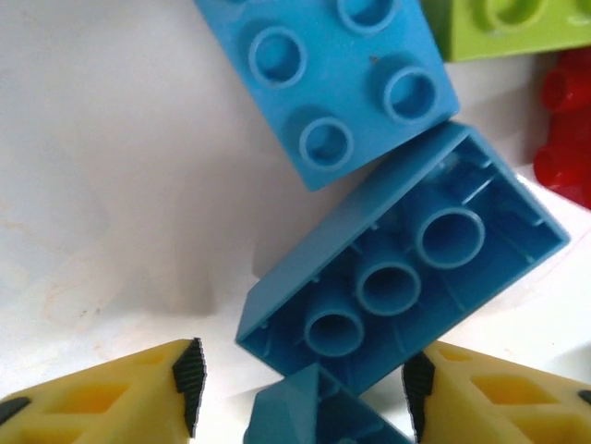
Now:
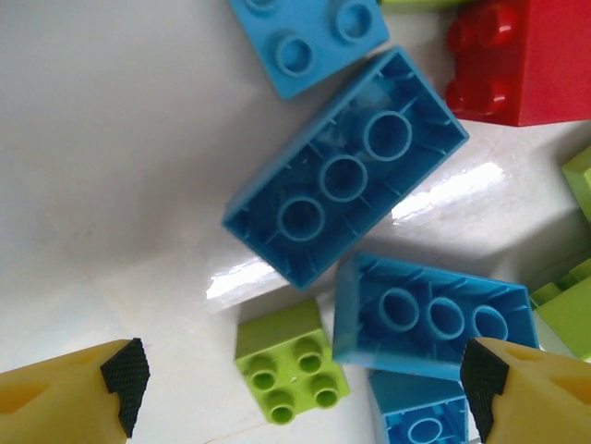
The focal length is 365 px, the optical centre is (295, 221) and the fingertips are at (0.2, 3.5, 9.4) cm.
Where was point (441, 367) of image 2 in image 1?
out of view
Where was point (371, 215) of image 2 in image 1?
[426, 331]
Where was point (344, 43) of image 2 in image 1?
[394, 124]
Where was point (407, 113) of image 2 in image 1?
[479, 196]
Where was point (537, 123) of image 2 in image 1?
out of view
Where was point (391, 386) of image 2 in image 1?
out of view
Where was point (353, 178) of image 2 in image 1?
[403, 285]
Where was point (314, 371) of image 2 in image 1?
out of view
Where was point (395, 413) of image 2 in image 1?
out of view
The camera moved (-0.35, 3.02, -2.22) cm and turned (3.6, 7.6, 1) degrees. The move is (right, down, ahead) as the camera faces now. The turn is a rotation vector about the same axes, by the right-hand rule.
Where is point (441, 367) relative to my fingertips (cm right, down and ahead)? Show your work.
Same point in image 1: out of view, so can't triangulate
Depth by eye ≈ 11.0 cm
Right of the camera = (x − centre x) × depth / focal length = (441 − 295) × 11.0 / 365 = 4.4 cm
Down from the camera = (y − centre y) × depth / focal length = (367 − 221) × 11.0 / 365 = 4.4 cm
Offset = (right, down, depth) − fingertips = (4.4, 4.4, 11.0) − (0.2, 3.5, 9.4) = (4.2, 0.9, 1.6) cm
Between the fingers? maybe
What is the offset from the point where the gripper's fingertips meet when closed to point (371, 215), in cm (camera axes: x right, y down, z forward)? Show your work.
Same point in image 1: (426, 331)
Lens distortion: small
Without the rotation = (426, 331) rotated by (-3.6, -7.6, -1) degrees = (378, 350)
Parallax in y = 350 − 215 = 135 px
Pixels from centre = 350 − 221 = 129 px
Depth = (focal length × move down − pixels from centre × move ahead) / parallax = (365 × 3.02 − 129 × (-2.22)) / 135 = (1102.3 − (-286.38)) / 135 = 1388.68 / 135 = 10.3 cm
Right of the camera = (x − centre x) × depth / focal length = (371 − 295) × 10.3 / 365 = 2.1 cm
Down from the camera = (y − centre y) × depth / focal length = (215 − 221) × 10.3 / 365 = -0.2 cm
Offset = (right, down, depth) − fingertips = (2.1, -0.2, 10.3) − (0.2, 3.5, 9.4) = (1.9, -3.7, 0.9) cm
Between the fingers? no
